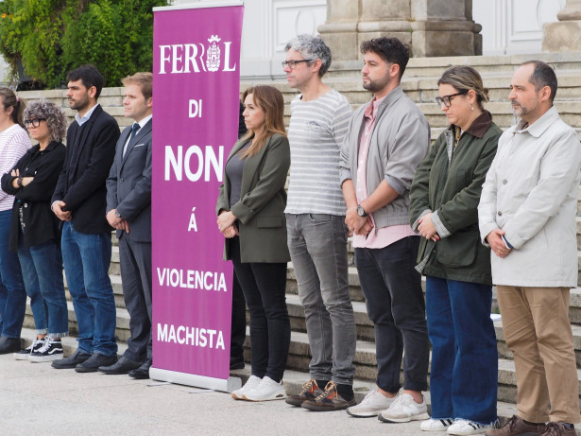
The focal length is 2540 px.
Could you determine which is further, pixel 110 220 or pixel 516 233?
pixel 110 220

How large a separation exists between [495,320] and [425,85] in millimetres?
6360

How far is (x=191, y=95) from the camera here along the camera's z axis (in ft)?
53.0

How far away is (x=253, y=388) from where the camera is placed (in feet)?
50.3

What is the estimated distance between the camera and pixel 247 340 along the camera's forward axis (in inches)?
681

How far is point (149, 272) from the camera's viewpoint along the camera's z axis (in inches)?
666

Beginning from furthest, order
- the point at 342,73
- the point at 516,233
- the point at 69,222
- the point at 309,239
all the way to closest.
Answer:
the point at 342,73
the point at 69,222
the point at 309,239
the point at 516,233

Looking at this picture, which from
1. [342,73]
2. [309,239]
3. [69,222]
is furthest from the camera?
[342,73]

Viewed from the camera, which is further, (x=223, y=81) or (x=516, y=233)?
(x=223, y=81)

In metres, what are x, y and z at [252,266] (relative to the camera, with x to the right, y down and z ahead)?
(-0.23, 0.29, 15.17)

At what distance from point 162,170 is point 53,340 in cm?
248

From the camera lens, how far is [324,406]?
14393 millimetres

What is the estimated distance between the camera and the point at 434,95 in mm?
21409

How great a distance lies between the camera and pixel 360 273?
46.7ft

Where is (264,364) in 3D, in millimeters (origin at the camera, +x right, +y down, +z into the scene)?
(-162, 900, 15577)

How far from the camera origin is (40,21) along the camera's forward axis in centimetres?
3130

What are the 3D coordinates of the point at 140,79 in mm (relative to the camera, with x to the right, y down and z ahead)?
(-1022, -938, 17245)

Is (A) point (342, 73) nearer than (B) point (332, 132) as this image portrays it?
No

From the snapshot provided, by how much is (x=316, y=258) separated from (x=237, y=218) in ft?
2.72

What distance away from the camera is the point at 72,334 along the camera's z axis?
65.5 feet

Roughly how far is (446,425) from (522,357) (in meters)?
0.91

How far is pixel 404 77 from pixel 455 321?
33.0ft

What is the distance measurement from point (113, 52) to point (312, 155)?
1663cm
